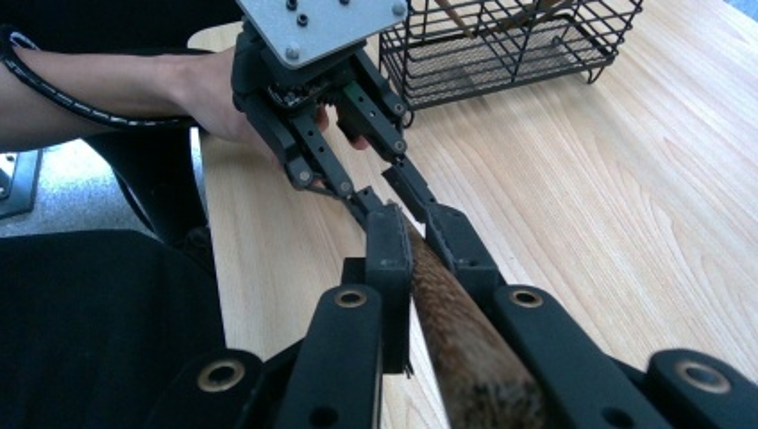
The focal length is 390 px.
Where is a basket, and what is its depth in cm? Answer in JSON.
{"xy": [467, 49], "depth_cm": 40.4}
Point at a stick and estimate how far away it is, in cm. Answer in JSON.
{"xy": [490, 392], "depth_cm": 5.3}
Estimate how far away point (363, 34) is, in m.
0.160
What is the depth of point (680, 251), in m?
0.278
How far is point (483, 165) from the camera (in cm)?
32.7
